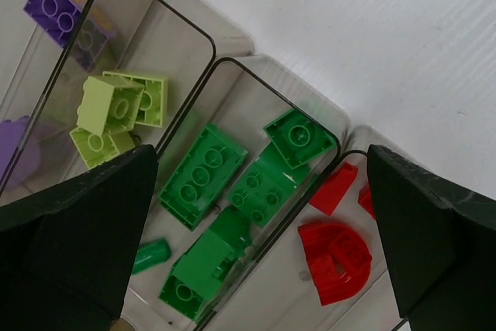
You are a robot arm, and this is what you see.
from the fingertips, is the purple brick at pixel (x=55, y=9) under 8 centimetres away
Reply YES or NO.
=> NO
